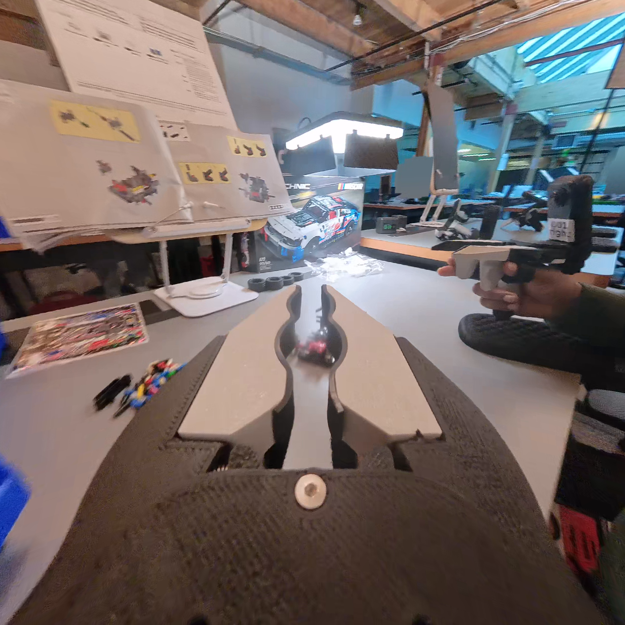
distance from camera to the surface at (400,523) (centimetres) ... 4.6
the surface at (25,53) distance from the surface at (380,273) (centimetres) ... 644.8
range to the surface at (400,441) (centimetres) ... 6.3
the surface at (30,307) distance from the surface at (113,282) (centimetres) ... 48.4
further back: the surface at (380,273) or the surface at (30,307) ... surface at (30,307)
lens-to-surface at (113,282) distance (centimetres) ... 199.8
